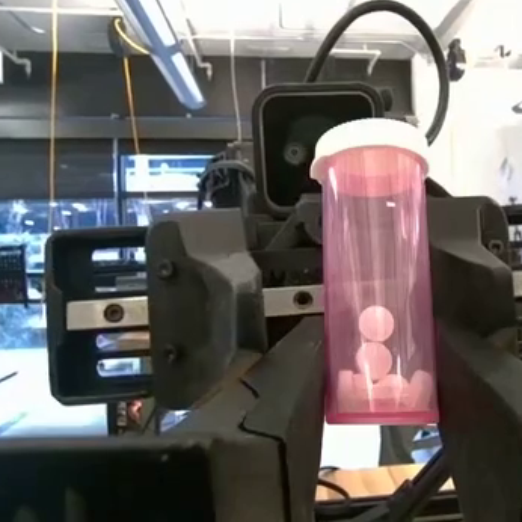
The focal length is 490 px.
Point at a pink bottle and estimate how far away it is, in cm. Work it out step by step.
Location: (370, 168)
Opposite edges: (368, 119), (378, 422)
Apparent size = √((378 − 368)² + (422 − 119)²) = 303 px
Real size ≈ 6.1 cm
Depth = focal length × real size / apparent size = 490 × 6.1 / 303 = 9.9 cm
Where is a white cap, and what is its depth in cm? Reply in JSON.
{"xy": [370, 132], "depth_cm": 10.3}
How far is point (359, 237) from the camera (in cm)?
9.9
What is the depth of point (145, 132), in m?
4.23
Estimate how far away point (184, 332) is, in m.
0.15
